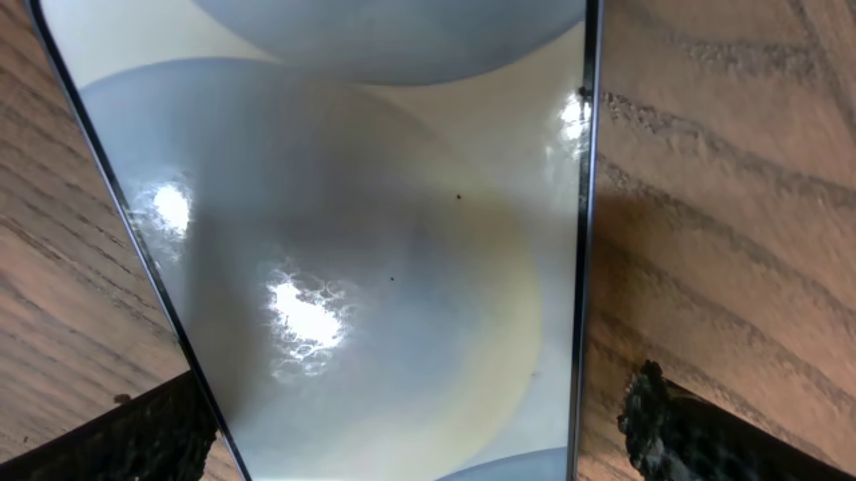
Relative to the end effector, the phone falls on the left.
The phone has a depth from the camera of 73mm.
